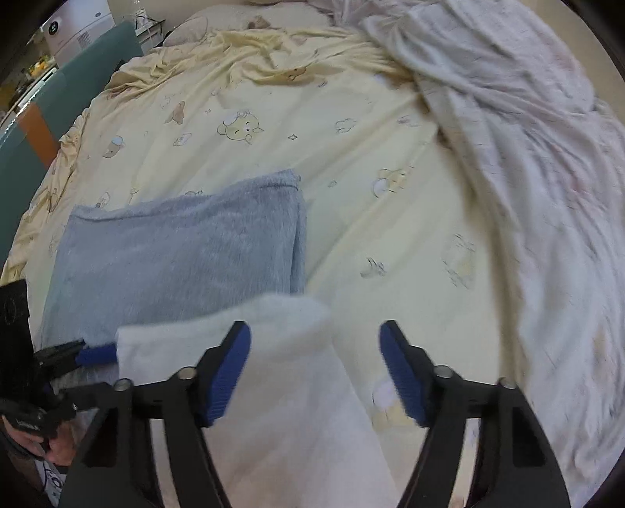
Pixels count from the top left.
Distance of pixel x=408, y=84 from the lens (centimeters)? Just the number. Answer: 26.0
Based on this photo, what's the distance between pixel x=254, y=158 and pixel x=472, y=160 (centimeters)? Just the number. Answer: 22.5
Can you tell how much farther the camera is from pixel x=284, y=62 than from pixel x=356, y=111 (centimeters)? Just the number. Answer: 4.5
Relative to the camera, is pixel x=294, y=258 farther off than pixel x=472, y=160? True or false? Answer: False
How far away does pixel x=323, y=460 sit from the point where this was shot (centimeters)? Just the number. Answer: 11.6
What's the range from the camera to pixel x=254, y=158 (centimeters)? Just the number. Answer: 21.0
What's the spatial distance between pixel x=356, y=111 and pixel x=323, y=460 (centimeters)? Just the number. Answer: 32.4
